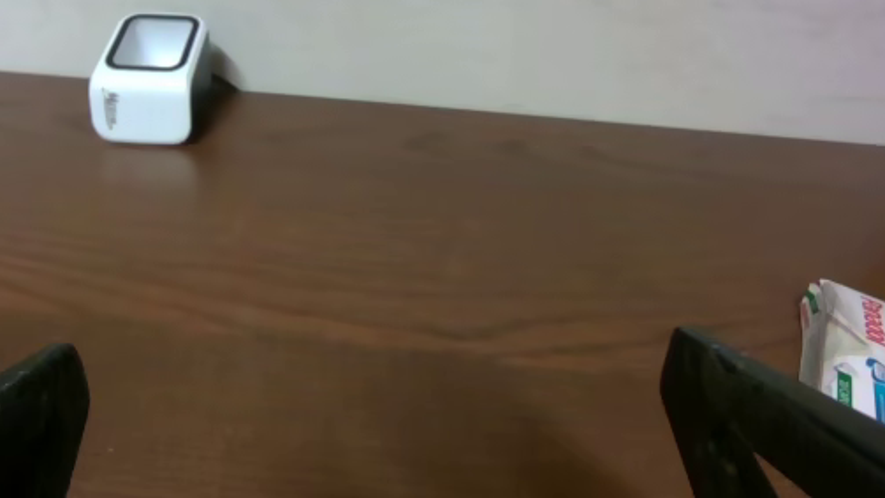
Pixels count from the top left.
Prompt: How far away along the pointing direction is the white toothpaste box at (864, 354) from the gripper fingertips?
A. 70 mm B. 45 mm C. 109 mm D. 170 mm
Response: D

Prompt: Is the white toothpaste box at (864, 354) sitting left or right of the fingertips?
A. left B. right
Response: B

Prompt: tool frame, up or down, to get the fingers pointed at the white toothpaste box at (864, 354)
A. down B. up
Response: A

